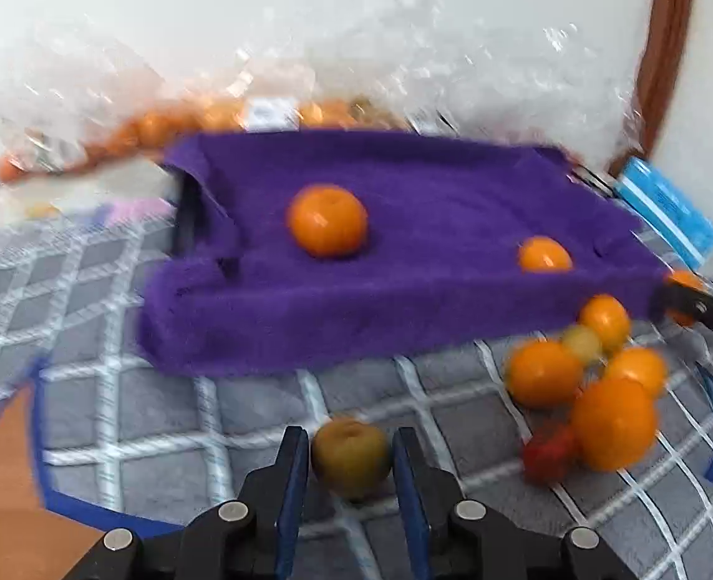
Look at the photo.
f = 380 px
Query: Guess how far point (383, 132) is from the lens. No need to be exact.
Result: 315 millimetres
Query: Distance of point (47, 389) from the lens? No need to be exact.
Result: 121 millimetres
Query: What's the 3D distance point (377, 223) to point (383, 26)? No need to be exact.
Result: 288 millimetres
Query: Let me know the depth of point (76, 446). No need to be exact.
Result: 106 millimetres
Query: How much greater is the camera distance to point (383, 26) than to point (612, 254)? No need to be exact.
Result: 103 millimetres
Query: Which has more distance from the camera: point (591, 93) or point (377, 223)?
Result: point (591, 93)
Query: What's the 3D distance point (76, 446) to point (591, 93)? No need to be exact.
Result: 668 millimetres
